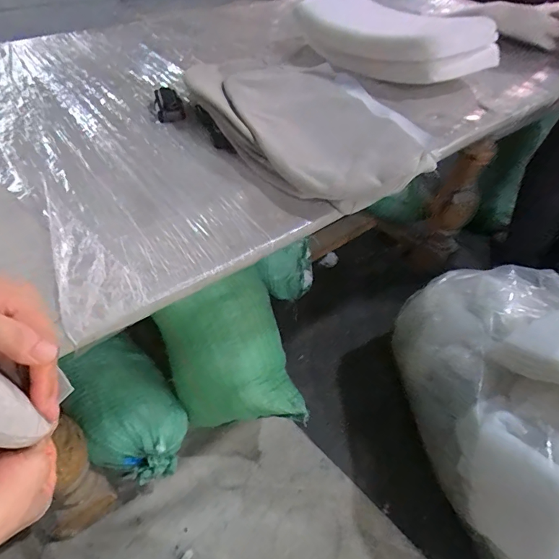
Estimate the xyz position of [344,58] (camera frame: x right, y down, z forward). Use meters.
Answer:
(0.160, -0.549, 0.999)

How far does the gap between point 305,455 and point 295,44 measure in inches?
43.36

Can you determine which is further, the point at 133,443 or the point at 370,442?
the point at 370,442

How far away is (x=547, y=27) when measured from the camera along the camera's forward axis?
957 millimetres

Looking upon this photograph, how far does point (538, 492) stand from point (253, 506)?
62.0cm

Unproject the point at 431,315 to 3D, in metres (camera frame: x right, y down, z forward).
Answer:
(0.392, 0.092, 1.038)

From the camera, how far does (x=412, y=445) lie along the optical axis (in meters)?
1.06

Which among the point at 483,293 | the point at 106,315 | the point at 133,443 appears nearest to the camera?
the point at 106,315

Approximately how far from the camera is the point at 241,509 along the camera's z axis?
0.99 metres

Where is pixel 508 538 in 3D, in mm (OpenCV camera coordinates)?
(434, 490, 762)

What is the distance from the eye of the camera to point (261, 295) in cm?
106.1

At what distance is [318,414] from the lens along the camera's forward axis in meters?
1.20

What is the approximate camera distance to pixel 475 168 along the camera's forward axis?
1251 mm

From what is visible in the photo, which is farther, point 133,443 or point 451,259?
point 451,259

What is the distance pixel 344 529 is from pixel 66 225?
2.983 ft

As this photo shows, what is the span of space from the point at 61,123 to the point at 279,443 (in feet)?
2.98

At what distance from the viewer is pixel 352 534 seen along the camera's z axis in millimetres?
956

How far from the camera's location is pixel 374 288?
1592 mm

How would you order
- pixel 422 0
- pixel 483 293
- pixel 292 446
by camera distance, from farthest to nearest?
pixel 422 0
pixel 292 446
pixel 483 293

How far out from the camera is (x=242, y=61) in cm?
85.3

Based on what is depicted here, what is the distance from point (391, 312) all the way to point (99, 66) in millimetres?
1167

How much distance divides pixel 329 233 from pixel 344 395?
0.70m

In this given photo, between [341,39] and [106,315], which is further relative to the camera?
[341,39]
